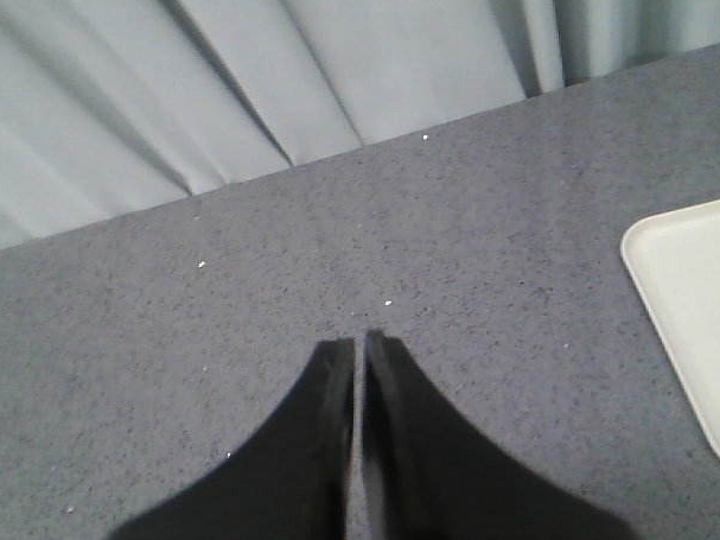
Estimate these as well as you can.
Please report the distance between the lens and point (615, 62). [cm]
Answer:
62.0 cm, roughly.
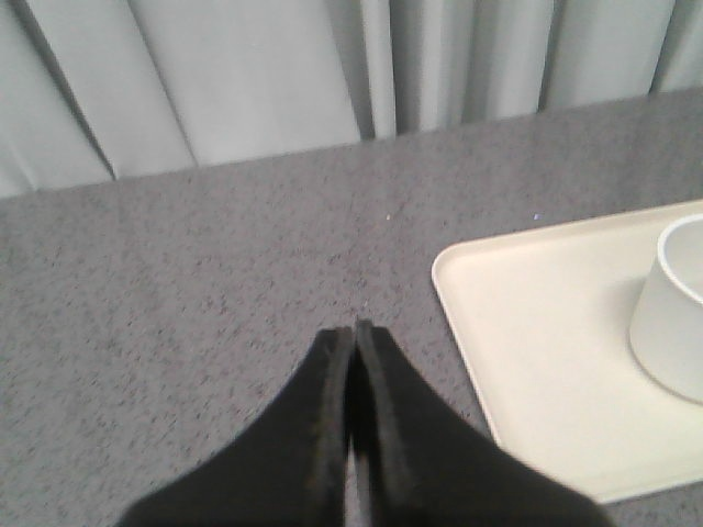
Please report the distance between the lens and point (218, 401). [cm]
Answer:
38.6 cm, roughly.
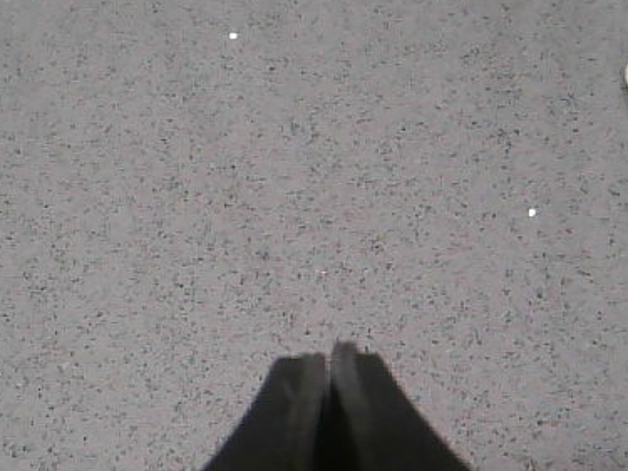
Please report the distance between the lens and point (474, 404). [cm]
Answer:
37.8 cm, roughly.
